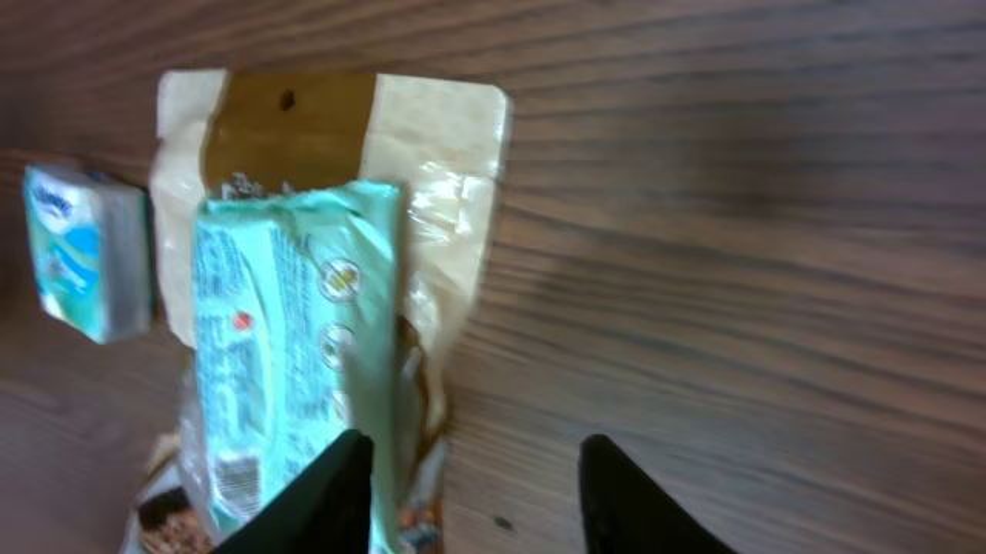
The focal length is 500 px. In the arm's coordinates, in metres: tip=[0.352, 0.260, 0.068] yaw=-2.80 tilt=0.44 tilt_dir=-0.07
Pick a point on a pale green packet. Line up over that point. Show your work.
Pale green packet: at (296, 254)
Going straight down, the gripper lands at: (581, 328)
Error right in the image ~ -0.079 m
Error up in the image ~ 0.026 m
Image right, in the arm's axes = (cos(yaw), sin(yaw)) = (cos(-2.80), sin(-2.80)) = (-0.942, -0.335)
Image up, in the arm's axes = (-sin(yaw), cos(yaw)) = (0.335, -0.942)
Move = error right * image right + error up * image up = -0.079 * (-0.942, -0.335) + 0.026 * (0.335, -0.942) = (0.083, 0.002) m
New position = tip + move = (0.352, 0.260) + (0.083, 0.002) = (0.435, 0.262) m
Distance to move = sqrt(0.083**2 + 0.002**2) = 0.083 m
Lined up already (within 0.02 m)? 0.083 >= 0.02, so no
